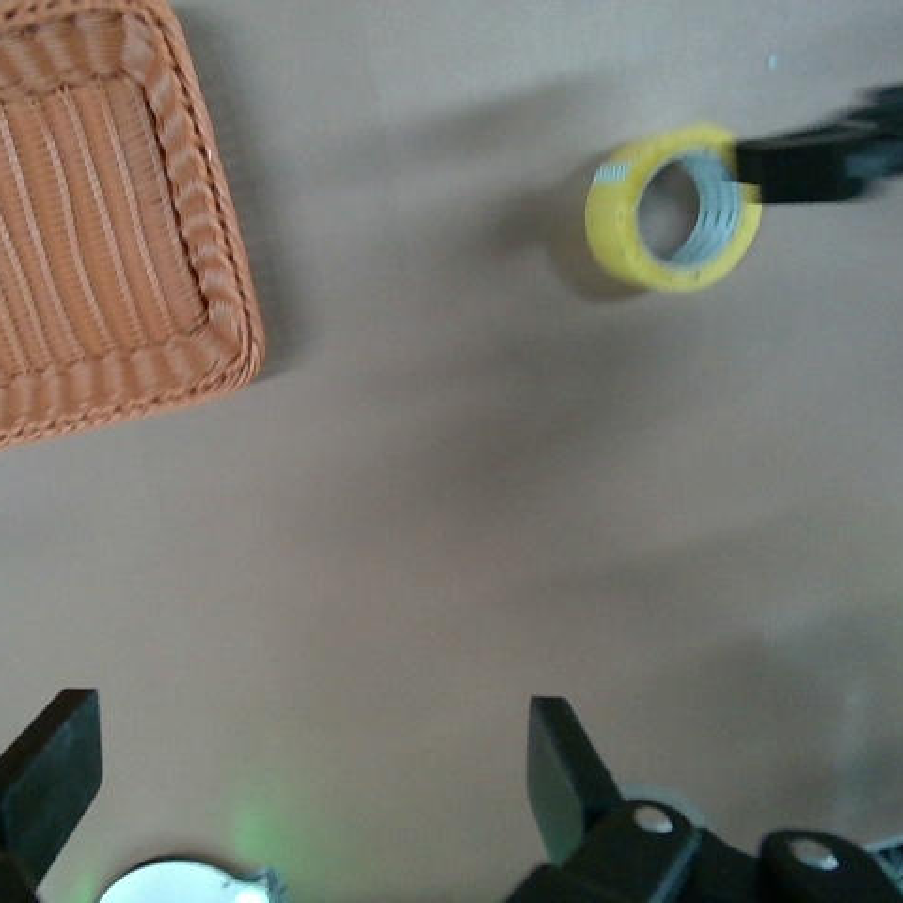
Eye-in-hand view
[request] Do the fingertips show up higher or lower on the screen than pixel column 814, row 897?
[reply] higher
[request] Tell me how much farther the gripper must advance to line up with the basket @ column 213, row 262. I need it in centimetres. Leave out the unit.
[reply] 33.0
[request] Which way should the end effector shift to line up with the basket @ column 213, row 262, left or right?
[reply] left
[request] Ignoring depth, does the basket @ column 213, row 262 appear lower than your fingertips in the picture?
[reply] no
